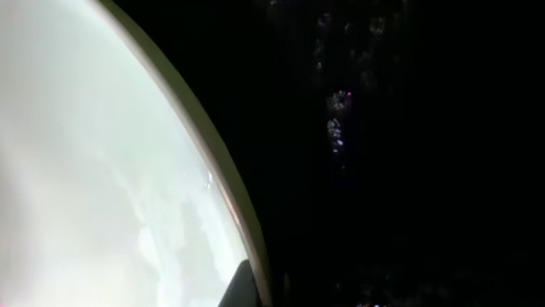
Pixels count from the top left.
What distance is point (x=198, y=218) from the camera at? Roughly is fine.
4 inches
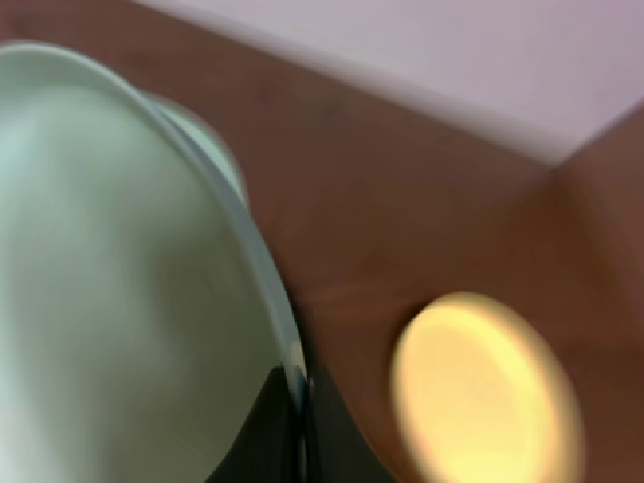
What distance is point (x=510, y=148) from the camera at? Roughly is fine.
27 inches
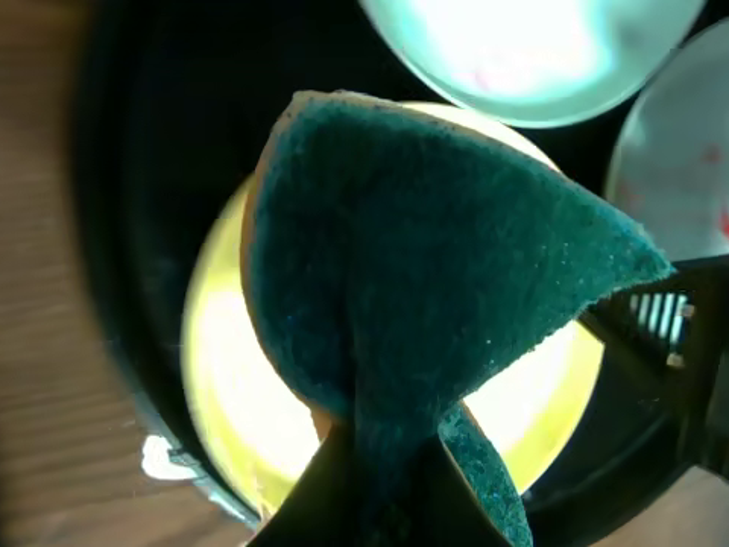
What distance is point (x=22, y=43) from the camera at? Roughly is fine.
7 inches
